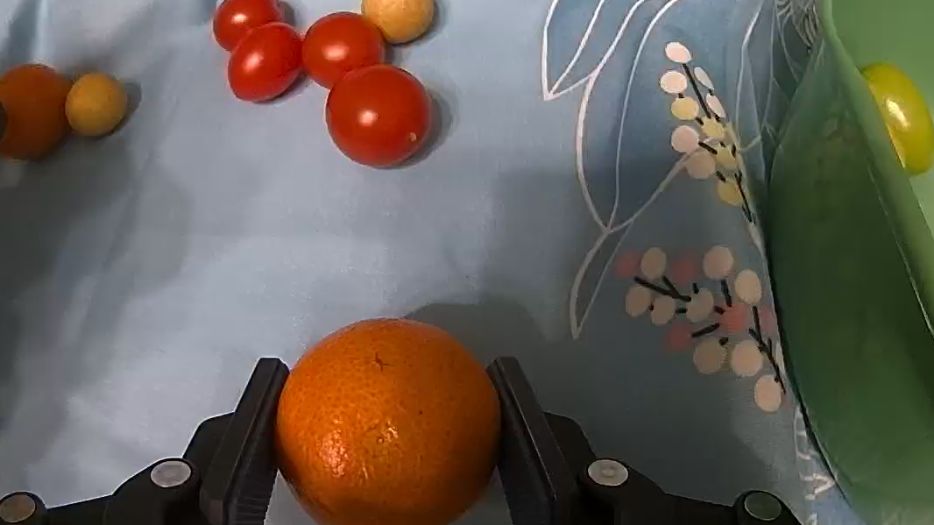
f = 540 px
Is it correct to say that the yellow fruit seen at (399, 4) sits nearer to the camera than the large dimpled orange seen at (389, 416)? no
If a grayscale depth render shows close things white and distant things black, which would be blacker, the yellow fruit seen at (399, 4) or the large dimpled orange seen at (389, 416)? the yellow fruit
